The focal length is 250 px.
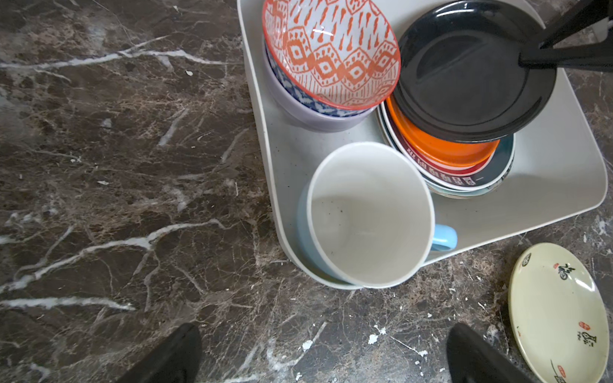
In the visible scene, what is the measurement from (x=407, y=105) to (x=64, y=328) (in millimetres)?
330

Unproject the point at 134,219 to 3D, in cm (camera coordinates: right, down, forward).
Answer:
(-14.0, 2.2, 21.6)

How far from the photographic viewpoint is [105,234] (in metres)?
0.210

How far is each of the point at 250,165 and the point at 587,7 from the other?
0.315 metres

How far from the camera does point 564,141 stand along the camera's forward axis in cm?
28.1

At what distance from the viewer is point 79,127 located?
0.225 meters

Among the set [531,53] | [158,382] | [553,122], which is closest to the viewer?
[158,382]

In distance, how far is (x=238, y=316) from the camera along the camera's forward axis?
21.4cm

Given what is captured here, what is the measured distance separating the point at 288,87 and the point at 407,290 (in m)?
0.215

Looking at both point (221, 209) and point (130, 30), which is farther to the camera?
point (130, 30)

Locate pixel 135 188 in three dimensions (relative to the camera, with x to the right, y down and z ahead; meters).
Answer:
(-0.143, -0.002, 0.222)

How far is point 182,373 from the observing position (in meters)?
0.085

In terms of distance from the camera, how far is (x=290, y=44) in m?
0.233

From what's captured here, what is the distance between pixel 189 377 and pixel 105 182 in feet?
0.627

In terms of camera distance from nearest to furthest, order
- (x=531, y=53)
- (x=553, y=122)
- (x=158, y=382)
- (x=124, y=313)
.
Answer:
(x=158, y=382)
(x=124, y=313)
(x=531, y=53)
(x=553, y=122)

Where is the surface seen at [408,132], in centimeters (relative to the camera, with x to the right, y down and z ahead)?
(10.6, -5.7, 25.4)

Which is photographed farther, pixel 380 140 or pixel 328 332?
pixel 380 140

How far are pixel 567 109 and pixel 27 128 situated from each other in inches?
21.07

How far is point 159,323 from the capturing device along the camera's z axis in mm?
202

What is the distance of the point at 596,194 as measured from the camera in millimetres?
245

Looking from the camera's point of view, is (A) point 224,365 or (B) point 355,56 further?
(B) point 355,56

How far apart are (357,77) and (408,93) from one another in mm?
55

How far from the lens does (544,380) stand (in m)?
0.248
